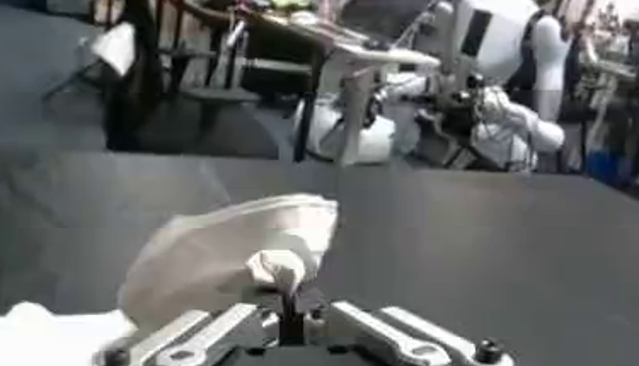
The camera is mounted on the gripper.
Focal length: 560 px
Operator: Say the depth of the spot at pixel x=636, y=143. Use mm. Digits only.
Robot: 3658
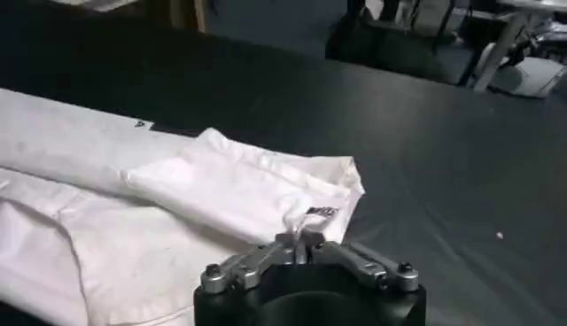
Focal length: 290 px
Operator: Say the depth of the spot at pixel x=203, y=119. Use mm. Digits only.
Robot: 394
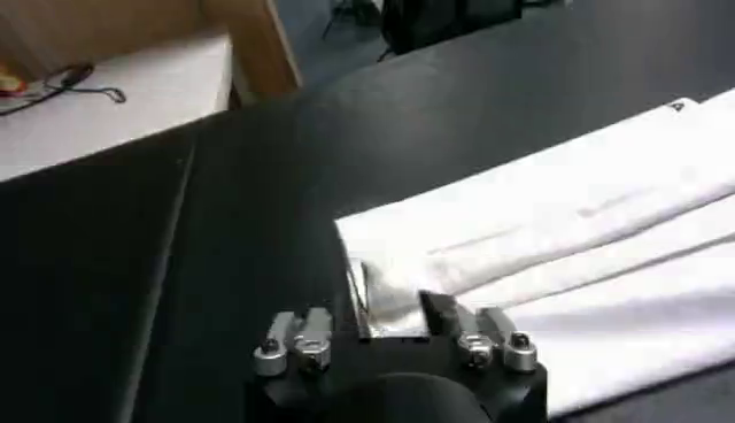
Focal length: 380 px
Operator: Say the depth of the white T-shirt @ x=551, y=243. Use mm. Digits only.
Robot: 271
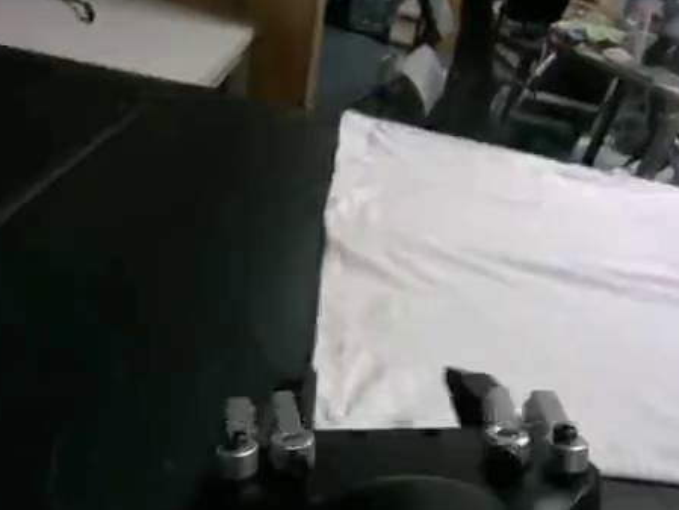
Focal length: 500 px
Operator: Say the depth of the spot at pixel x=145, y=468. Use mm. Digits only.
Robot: 208
